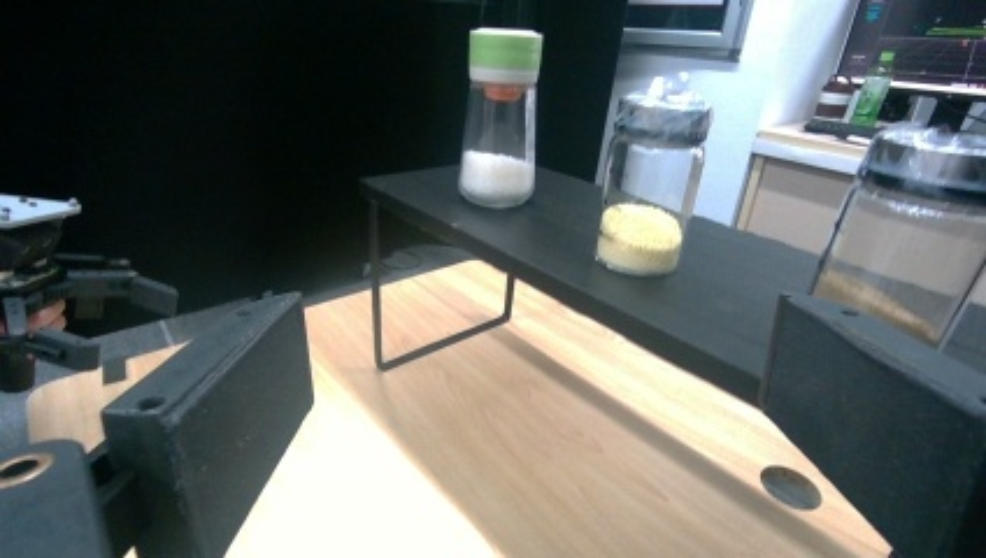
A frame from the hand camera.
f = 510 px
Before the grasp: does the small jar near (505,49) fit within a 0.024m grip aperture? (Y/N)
N

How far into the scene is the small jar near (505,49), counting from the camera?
0.371m

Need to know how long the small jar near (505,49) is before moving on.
0.131m

